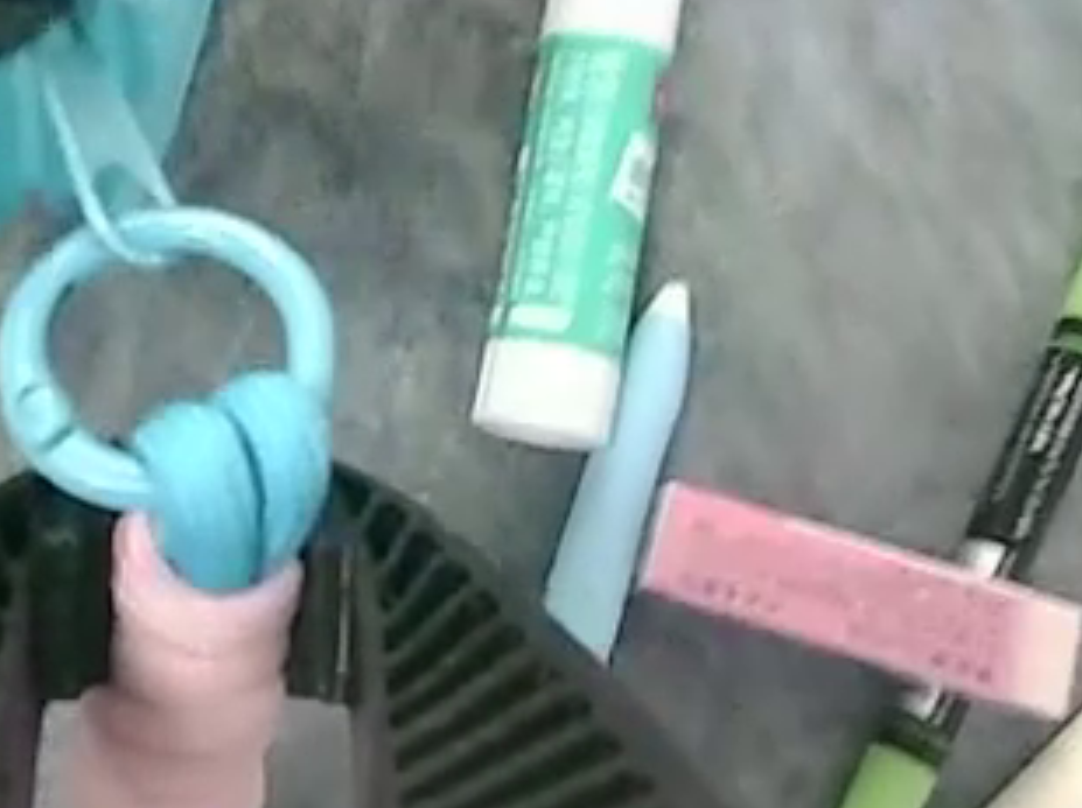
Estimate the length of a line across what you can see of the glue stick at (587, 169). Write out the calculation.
Real size: about 1.9 cm
Edges: (521, 158), (649, 181)
Apparent size = sqrt((649 - 521)^2 + (181 - 158)^2) = 130 px
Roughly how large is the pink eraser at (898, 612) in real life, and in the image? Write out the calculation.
Real size: about 5.9 cm
Edges: (652, 534), (1072, 667)
Apparent size = sqrt((1072 - 652)^2 + (667 - 534)^2) = 441 px
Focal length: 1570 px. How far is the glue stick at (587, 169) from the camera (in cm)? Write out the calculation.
Depth = focal length * real size / apparent size = 1570 * 1.9 / 130 = 22.9 cm
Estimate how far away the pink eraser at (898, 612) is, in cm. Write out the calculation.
Depth = focal length * real size / apparent size = 1570 * 5.9 / 441 = 21.0 cm
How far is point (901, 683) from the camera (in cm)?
23.9
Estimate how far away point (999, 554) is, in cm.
23.9
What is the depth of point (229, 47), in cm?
23.9
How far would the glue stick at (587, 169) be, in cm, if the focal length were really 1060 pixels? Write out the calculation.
Depth = focal length * real size / apparent size = 1060 * 1.9 / 130 = 15.5 cm
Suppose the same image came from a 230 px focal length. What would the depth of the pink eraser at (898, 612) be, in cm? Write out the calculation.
Depth = focal length * real size / apparent size = 230 * 5.9 / 441 = 3.1 cm
